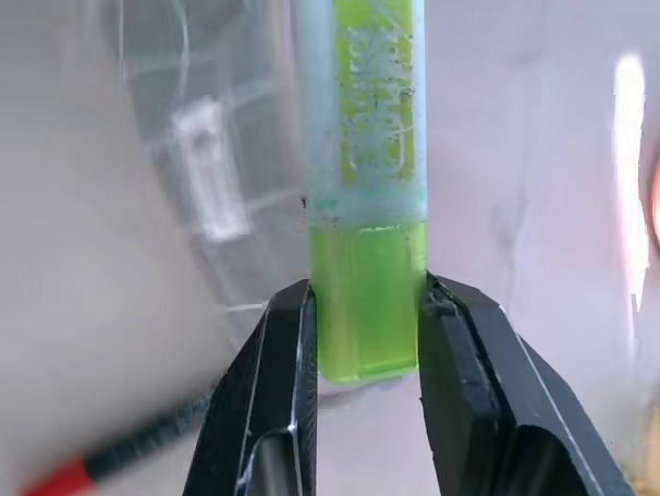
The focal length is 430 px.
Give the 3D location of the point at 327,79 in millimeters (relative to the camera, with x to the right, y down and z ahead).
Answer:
(-1, -34, 85)

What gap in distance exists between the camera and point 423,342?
89 mm

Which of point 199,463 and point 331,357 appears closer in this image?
point 199,463

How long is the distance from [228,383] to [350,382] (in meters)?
0.04

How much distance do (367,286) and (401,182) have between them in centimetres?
2.3

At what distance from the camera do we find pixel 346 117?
86 mm

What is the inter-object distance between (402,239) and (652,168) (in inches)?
17.86

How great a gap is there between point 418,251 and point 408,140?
0.92 inches

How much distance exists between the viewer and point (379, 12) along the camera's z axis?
0.08m

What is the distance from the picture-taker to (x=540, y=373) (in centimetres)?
6.3

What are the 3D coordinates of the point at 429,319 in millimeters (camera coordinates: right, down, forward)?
(19, 14, 82)

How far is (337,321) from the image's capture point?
93 mm

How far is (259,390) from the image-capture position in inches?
2.47

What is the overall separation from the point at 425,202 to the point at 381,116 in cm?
2.1

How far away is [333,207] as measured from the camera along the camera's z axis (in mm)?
89

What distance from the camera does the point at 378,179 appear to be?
8.8 cm

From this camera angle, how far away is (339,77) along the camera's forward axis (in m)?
0.09

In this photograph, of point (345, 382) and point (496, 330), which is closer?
point (496, 330)

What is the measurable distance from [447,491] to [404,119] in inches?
2.71

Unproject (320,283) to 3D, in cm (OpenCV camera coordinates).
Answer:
(-0.2, 0.8, 9.3)
